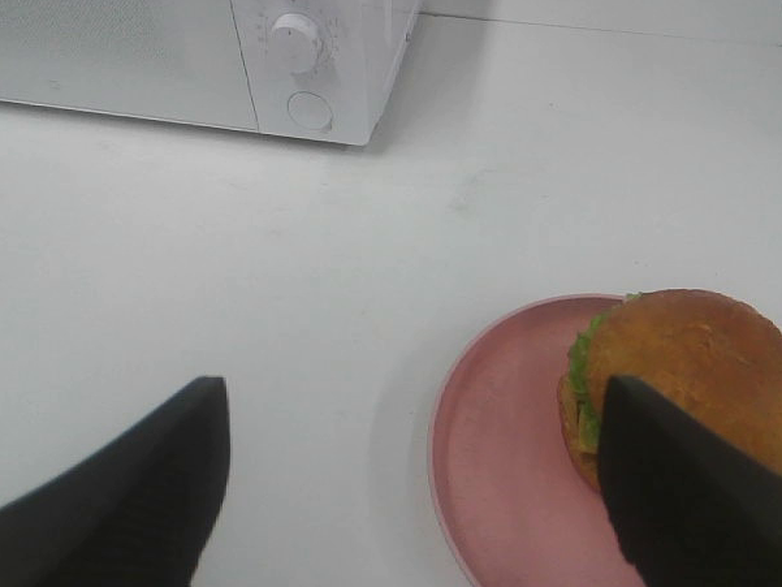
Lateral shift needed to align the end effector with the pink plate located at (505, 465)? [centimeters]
Right by 5.6 cm.
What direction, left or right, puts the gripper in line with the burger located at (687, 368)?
Right.
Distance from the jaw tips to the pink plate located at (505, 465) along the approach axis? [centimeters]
~19.9 cm.
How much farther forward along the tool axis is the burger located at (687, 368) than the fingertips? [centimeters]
~13.5 cm.
